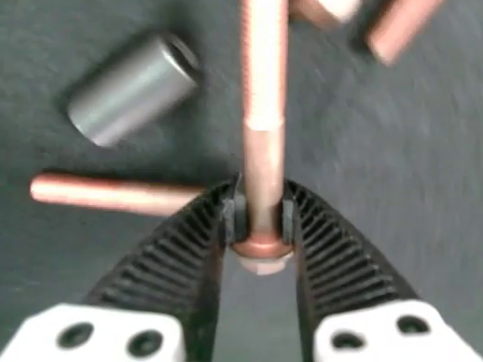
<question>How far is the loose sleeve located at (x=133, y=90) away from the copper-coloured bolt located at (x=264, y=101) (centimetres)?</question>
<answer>That's roughly 3.6 centimetres.</answer>
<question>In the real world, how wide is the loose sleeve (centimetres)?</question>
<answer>roughly 1.8 centimetres</answer>
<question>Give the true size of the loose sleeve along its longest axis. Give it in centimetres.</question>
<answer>About 3.8 centimetres.</answer>
